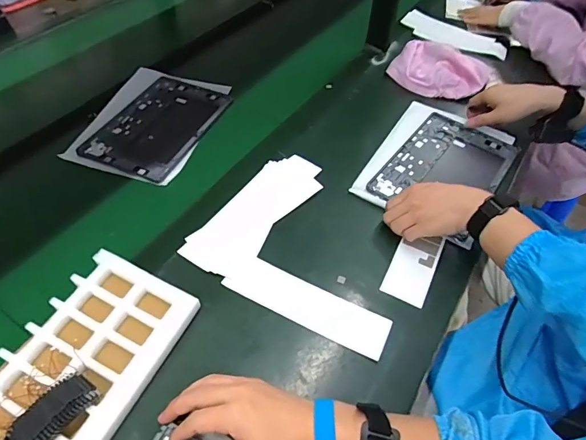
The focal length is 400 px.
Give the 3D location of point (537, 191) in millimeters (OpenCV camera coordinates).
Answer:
(673, -80, 1120)

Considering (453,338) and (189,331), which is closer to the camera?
(189,331)

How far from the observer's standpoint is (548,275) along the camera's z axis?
0.426 meters

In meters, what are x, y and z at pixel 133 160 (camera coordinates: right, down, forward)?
(-0.262, -0.098, 0.661)

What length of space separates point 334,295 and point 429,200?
17.7 cm

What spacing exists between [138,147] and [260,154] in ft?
0.688

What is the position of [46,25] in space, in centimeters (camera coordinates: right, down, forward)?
(-58.7, -46.3, 95.8)

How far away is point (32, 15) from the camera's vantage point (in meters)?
0.951

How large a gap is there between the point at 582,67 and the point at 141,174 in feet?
2.727

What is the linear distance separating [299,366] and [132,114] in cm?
54.5

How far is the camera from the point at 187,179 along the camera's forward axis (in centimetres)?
64.1

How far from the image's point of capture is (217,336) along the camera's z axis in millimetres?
481

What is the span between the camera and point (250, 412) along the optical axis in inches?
14.99

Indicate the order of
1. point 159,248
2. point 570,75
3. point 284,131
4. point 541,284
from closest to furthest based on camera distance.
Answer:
point 541,284 < point 159,248 < point 284,131 < point 570,75

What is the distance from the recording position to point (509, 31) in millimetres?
915

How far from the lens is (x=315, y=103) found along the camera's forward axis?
2.539 feet

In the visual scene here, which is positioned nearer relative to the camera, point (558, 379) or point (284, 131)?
point (558, 379)

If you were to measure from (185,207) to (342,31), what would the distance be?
2.118 ft

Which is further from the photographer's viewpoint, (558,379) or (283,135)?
(283,135)

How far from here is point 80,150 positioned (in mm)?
670

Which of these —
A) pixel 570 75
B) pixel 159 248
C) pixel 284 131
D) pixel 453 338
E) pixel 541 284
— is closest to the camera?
pixel 541 284

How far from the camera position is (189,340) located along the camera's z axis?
1.555ft

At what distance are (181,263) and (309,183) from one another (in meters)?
0.232
